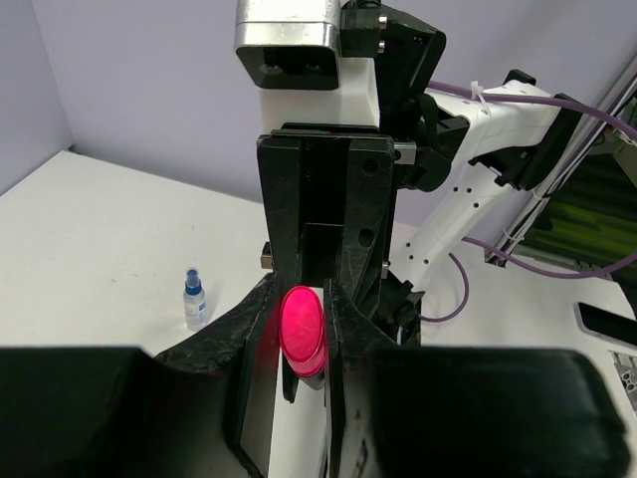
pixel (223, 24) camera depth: 66 centimetres
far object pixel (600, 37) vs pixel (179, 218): Pixel (179, 218)
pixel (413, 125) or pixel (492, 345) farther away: Pixel (492, 345)
